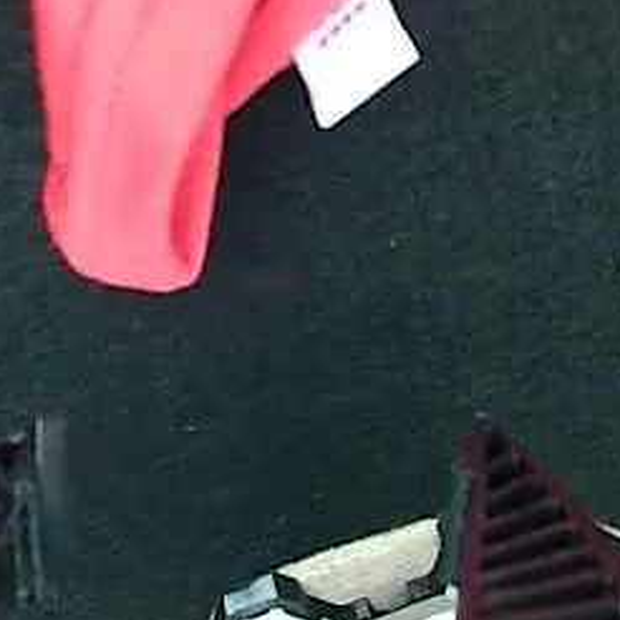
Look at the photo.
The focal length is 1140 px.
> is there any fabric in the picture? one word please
yes
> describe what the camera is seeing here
a pinkish-red piece of cloth with a white tag hangs into view at the top, over a dark greenish surface. along the bottom edge there are parts of what looks like the gripper, including a dark ridged finger on the right and a pale piece in the middle.
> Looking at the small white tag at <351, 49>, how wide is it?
16 millimeters
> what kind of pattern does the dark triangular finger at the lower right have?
parallel ridges or slats
